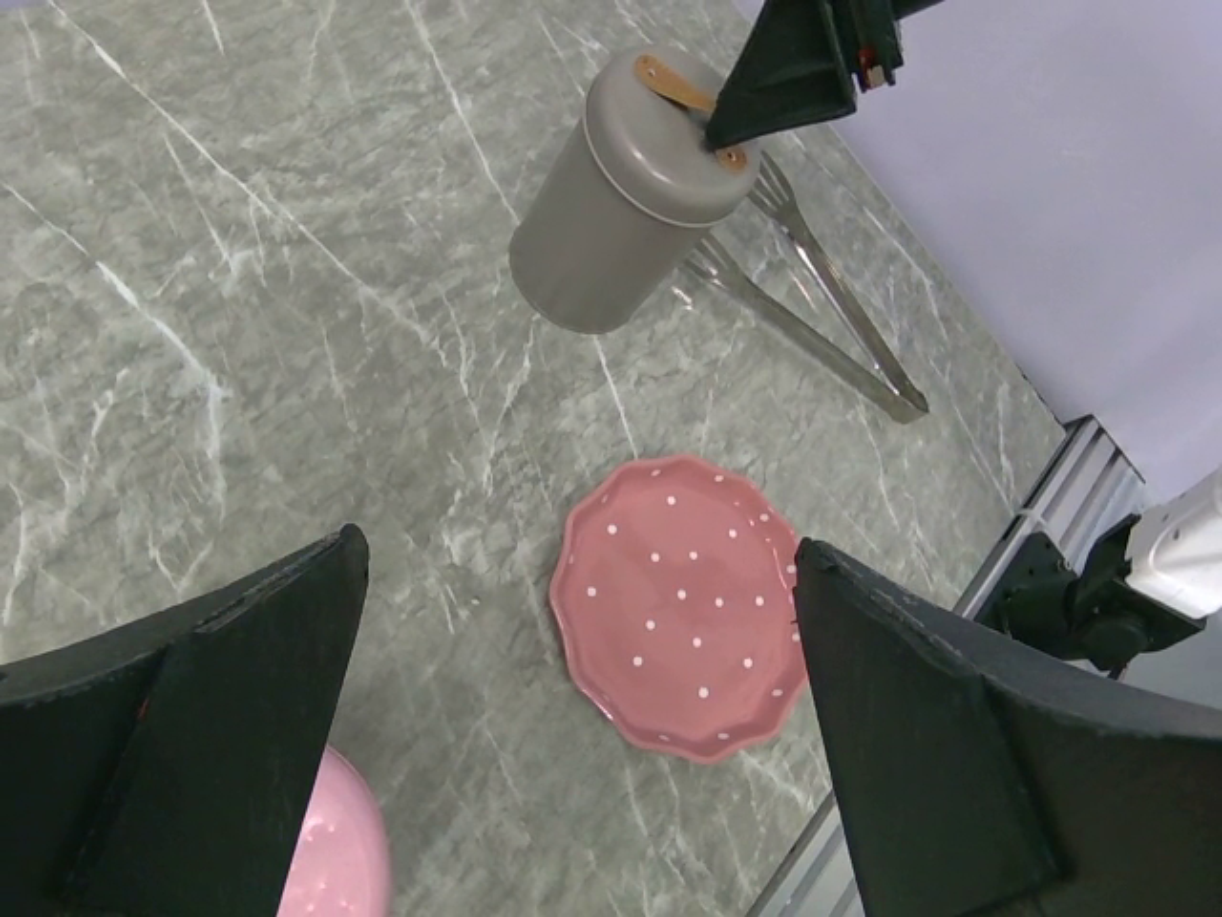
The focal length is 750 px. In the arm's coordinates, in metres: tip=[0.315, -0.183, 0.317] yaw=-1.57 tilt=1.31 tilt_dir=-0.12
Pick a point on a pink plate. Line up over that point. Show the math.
Pink plate: at (673, 583)
Spot straight below the gripper: (368, 693)
Gap right in the image: about 0.184 m
Gap up in the image: about 0.080 m
Image right, in the arm's axes = (cos(yaw), sin(yaw)) = (cos(-1.57), sin(-1.57)) = (0.001, -1.000)
Image up, in the arm's axes = (-sin(yaw), cos(yaw)) = (1.000, 0.001)
Move = gap right * image right + gap up * image up = 0.184 * (0.001, -1.000) + 0.080 * (1.000, 0.001) = (0.080, -0.184) m
Goal = tip + move = (0.315, -0.183) + (0.080, -0.184) = (0.395, -0.367) m
Length of the move = sqrt(0.080^2 + (-0.184)^2) = 0.201 m
Lined up before moving (within 0.02 m)? 0.201 >= 0.02, so no
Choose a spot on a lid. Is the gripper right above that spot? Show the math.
Lid: at (646, 142)
Spot straight below the gripper: (368, 693)
Gap right in the image: about 0.083 m
Gap up in the image: about 0.272 m
Image right, in the arm's axes = (cos(yaw), sin(yaw)) = (cos(-1.57), sin(-1.57)) = (0.001, -1.000)
Image up, in the arm's axes = (-sin(yaw), cos(yaw)) = (1.000, 0.001)
Move = gap right * image right + gap up * image up = 0.083 * (0.001, -1.000) + 0.272 * (1.000, 0.001) = (0.272, -0.083) m
Goal = tip + move = (0.315, -0.183) + (0.272, -0.083) = (0.587, -0.266) m
Length of the move = sqrt(0.272^2 + (-0.083)^2) = 0.284 m
Lined up (within 0.02 m)? 0.284 >= 0.02, so no
